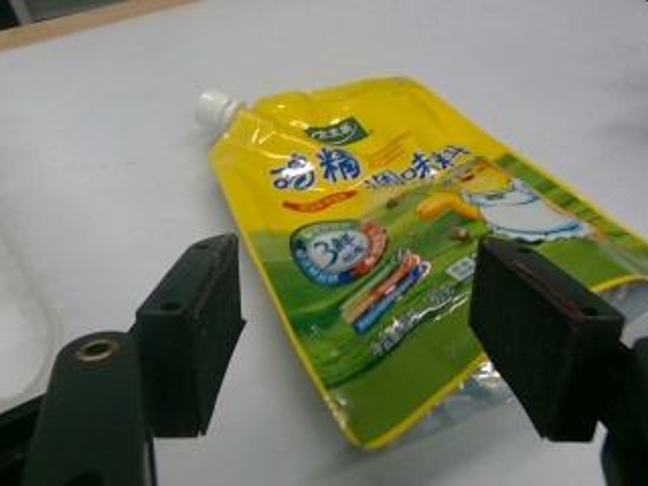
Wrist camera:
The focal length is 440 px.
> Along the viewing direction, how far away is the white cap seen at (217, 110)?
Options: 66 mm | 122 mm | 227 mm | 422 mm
227 mm
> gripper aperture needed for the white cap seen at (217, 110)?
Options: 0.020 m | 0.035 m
0.020 m
